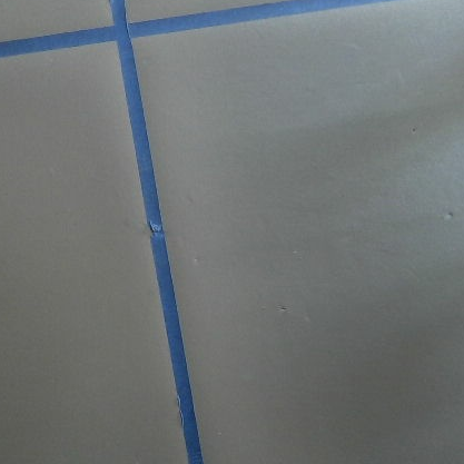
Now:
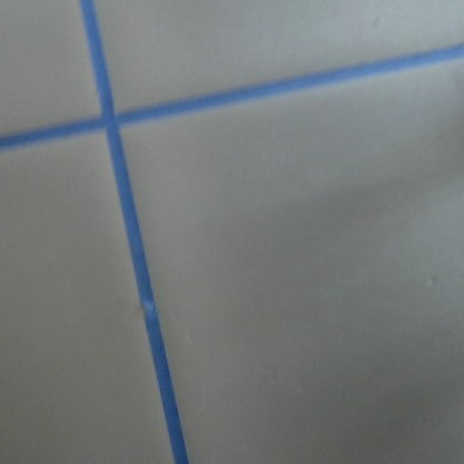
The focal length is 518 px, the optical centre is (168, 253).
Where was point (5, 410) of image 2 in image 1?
[2, 327]
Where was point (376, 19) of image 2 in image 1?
out of view
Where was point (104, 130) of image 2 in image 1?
[115, 39]
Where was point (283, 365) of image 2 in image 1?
[291, 295]
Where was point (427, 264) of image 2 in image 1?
[445, 198]
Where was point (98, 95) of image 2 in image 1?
[112, 2]
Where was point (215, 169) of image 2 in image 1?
[231, 87]
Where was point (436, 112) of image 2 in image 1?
[463, 41]
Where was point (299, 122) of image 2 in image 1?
[321, 43]
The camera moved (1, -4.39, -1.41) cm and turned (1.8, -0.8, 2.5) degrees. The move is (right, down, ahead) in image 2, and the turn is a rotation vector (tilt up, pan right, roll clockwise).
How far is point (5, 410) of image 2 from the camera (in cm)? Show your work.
Same point in image 1: (2, 327)
Lens distortion: small
With the camera's turn undone = (2, 327) rotated by (-1.8, 0.8, -2.5) degrees = (13, 350)
Disparity in y = 350 - 410 = -60 px
Pixels from centre = 350 - 253 = 97 px
Depth = (focal length * move down - pixels from centre * move ahead) / disparity = (518 * (-4.39) - 97 * (-1.41)) / (-60) = (-2274.02 - (-136.77)) / (-60) = -2137.25 / (-60) = 35.6 cm
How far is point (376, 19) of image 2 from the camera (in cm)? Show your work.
Same point in image 1: out of view, so can't triangulate
Estimated depth ≈ 37.9 cm
